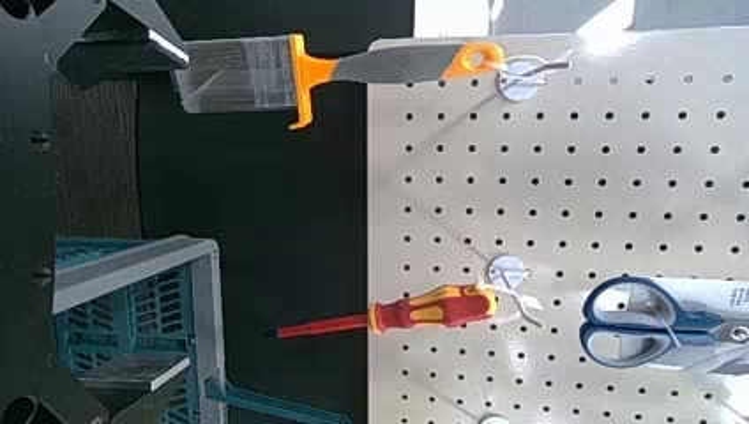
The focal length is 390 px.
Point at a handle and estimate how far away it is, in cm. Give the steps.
Position in the image: (453, 304)
Edges: (368, 313), (494, 301)
Apparent span = √((494 - 368)² + (313 - 301)²) = 127 px
True span ≈ 10.0 cm
Depth = focal length × true span / apparent span = 390 × 10.0 / 127 = 30.7 cm
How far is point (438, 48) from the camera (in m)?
0.250
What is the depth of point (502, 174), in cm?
35.1
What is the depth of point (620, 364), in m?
0.282
